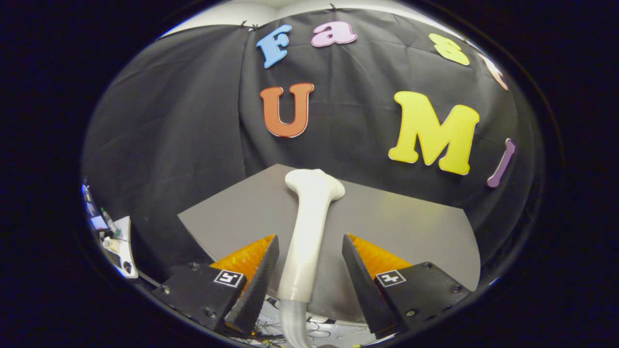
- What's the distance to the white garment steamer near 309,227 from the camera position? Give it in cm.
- 17.2 centimetres
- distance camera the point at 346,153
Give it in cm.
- 61.1 centimetres
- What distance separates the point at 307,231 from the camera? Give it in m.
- 0.166 metres
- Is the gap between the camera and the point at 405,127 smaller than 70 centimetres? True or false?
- true
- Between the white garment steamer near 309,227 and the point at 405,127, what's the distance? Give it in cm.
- 51.0 centimetres
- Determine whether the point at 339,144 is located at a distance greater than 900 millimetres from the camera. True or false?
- false
